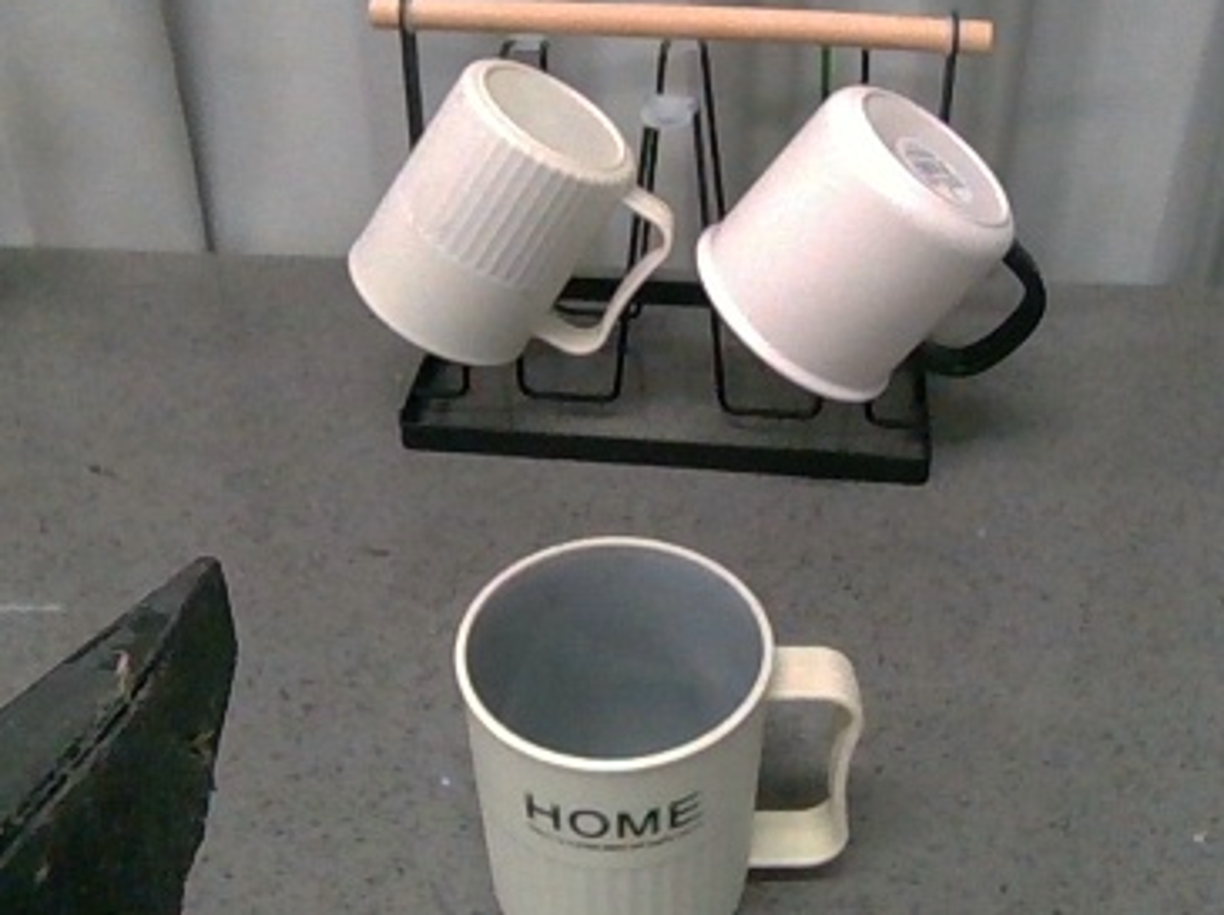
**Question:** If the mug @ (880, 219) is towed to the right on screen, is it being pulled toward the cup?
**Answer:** No

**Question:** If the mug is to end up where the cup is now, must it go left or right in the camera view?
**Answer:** Left

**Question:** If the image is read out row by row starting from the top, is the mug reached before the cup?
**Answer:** Yes

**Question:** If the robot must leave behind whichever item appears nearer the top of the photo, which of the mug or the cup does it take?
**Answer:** The cup

